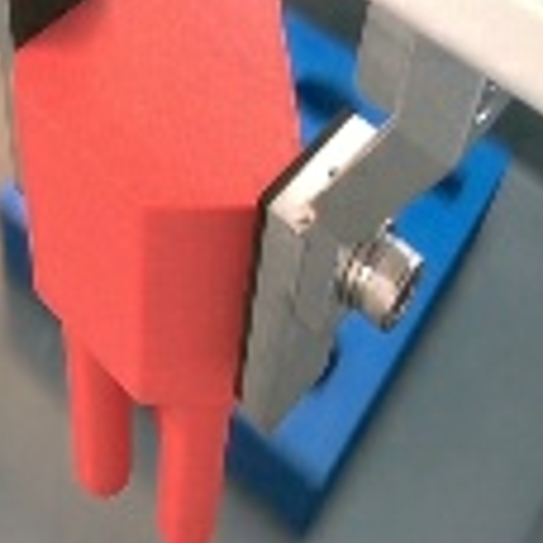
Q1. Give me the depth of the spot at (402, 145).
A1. About 0.106 metres

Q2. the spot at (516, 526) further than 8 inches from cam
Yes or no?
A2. Yes

